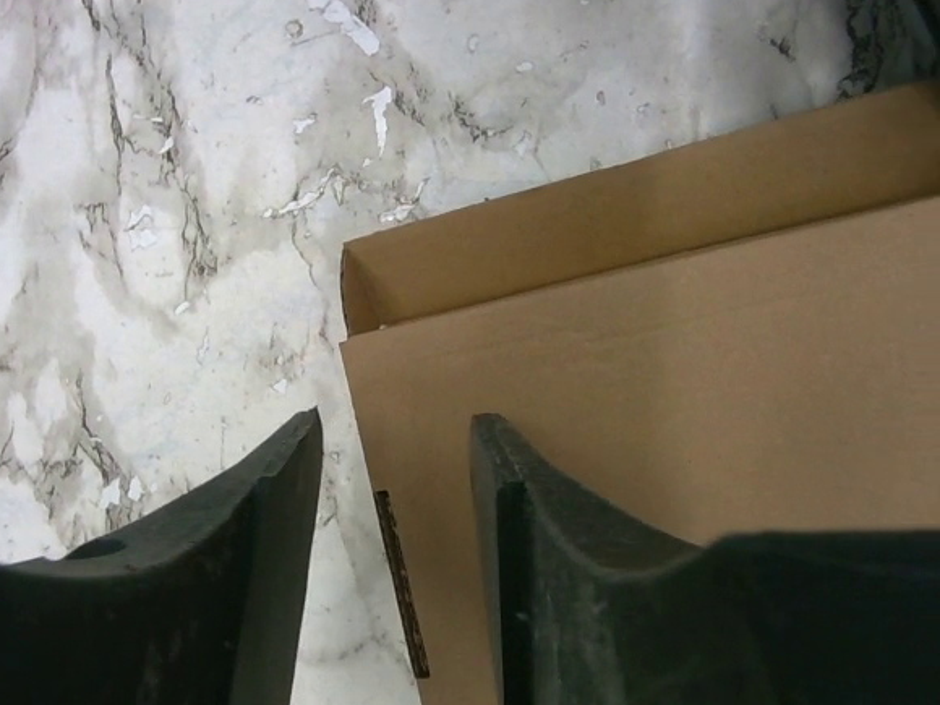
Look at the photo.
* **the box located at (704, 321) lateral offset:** Right 0.07 m
